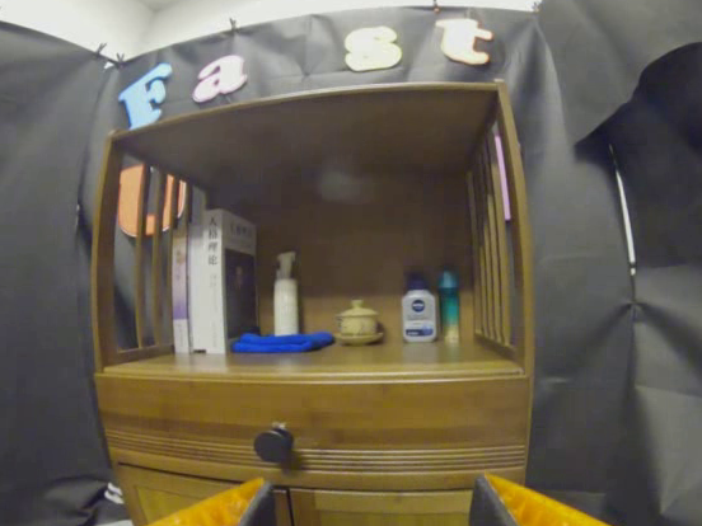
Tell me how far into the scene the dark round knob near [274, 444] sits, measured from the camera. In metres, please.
0.373 m.
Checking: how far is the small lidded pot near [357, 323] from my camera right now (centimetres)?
70.0 cm.
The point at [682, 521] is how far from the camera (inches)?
16.4 in.
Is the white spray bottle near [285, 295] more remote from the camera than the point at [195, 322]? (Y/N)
Y.
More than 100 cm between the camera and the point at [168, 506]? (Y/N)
N.
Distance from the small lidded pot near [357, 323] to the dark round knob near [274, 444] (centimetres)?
35.1 cm.
